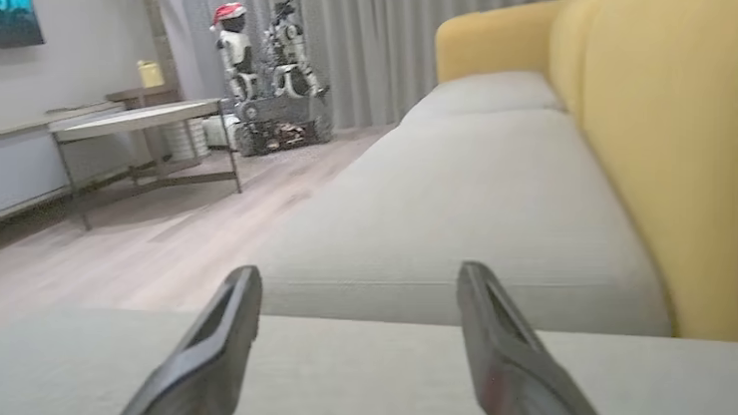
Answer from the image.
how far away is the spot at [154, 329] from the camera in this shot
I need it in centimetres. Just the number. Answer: 48.6
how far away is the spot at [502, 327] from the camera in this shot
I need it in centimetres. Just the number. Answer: 9.0
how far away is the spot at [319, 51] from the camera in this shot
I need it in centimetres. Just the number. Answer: 380.6
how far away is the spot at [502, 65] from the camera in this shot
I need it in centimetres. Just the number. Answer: 270.2
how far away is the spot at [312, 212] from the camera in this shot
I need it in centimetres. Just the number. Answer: 82.6
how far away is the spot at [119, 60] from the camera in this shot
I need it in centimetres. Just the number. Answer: 320.3
